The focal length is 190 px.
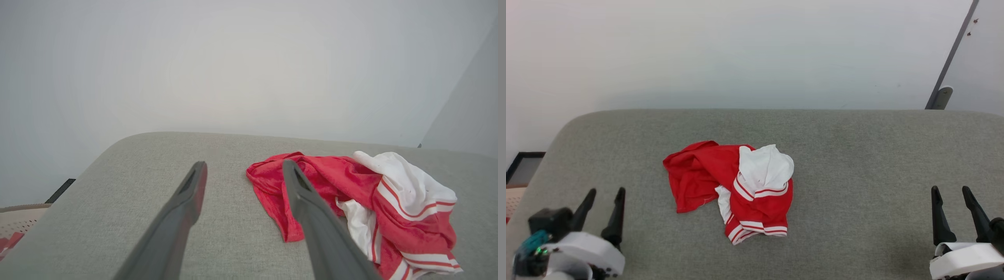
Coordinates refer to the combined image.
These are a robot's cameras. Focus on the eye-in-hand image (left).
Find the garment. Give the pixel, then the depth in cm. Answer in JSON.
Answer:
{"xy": [330, 175], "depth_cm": 25.6}

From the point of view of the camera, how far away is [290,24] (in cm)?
46.9

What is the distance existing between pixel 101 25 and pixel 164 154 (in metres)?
0.345

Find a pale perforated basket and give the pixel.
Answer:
(15, 221)

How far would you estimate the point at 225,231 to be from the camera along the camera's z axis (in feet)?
0.786

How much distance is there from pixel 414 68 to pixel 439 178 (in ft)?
1.304

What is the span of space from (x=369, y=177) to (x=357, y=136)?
0.487 metres

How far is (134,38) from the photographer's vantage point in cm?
45.5

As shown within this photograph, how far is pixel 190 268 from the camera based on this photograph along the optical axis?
204mm

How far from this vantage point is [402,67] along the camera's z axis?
21.91 inches

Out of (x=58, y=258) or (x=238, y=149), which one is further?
(x=238, y=149)

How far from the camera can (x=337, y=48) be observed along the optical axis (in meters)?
0.514

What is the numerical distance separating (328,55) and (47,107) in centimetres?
81.6

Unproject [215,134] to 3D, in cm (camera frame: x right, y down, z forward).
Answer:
(-7.5, 0.0, 44.5)

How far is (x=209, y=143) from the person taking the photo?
0.409 meters

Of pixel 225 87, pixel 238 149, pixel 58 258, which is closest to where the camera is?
pixel 58 258

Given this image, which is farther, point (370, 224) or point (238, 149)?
point (238, 149)

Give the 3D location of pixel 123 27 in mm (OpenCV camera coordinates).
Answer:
(-290, -251, 436)

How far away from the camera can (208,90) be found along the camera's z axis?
0.550 m
